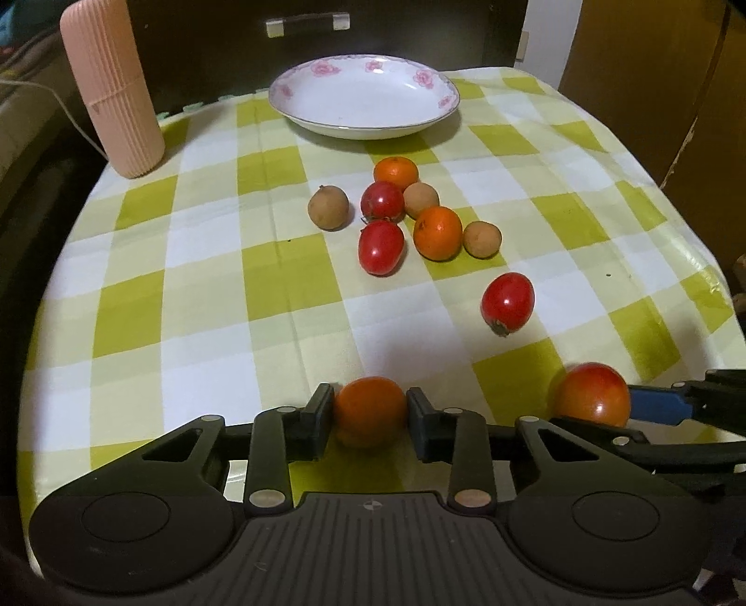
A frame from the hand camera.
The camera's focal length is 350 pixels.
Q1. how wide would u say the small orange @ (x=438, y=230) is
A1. About 3.0 cm across.

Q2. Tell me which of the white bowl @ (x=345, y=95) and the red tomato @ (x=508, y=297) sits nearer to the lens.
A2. Closer: the red tomato

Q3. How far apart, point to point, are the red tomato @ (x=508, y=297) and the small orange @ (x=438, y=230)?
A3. They're about 5.9 cm apart.

